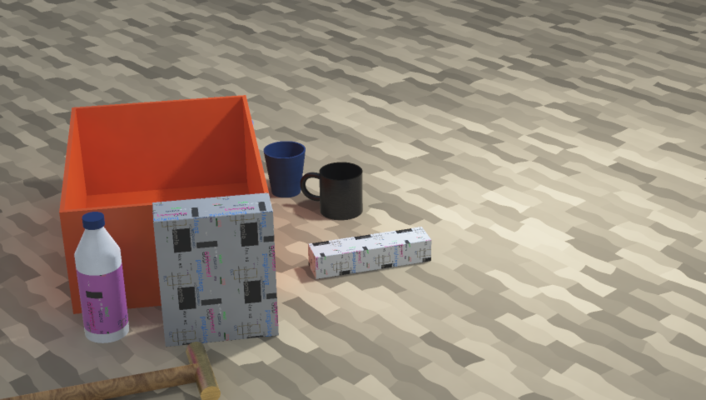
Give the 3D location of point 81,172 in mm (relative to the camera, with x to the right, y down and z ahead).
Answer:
(-467, -46, 2018)

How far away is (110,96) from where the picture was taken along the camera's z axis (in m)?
2.528

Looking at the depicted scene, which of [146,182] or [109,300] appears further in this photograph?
[146,182]

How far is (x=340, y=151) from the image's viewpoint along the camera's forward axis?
7.415 ft

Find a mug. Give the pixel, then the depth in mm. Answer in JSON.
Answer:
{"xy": [337, 190], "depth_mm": 1980}

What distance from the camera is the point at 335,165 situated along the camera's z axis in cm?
203.6

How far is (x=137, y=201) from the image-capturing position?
207.2cm

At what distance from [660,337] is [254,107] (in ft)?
3.585

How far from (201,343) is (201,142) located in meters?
0.548

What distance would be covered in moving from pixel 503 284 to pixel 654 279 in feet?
0.774

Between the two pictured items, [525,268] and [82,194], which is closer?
[525,268]

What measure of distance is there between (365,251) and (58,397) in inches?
21.10

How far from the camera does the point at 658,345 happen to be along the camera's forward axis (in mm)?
1658

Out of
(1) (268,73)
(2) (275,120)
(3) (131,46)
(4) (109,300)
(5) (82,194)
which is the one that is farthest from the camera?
(3) (131,46)

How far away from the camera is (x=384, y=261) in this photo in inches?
72.89

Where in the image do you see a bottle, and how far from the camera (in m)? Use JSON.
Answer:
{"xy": [101, 282], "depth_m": 1.634}

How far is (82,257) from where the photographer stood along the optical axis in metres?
1.622

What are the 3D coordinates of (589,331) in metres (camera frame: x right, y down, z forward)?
(0.340, 0.189, 1.692)

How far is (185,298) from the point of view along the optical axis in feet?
5.369
